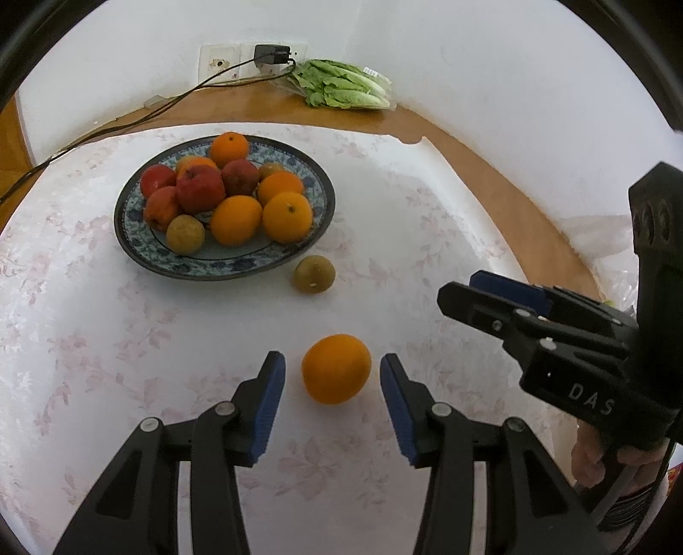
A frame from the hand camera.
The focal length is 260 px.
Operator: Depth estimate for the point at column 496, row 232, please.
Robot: approximately 0.270 meters
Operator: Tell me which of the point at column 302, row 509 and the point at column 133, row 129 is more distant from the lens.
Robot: the point at column 133, row 129
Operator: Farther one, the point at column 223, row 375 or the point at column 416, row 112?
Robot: the point at column 416, row 112
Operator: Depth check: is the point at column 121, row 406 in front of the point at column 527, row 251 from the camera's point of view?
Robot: yes
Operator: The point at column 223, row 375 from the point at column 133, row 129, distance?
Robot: approximately 0.367 meters
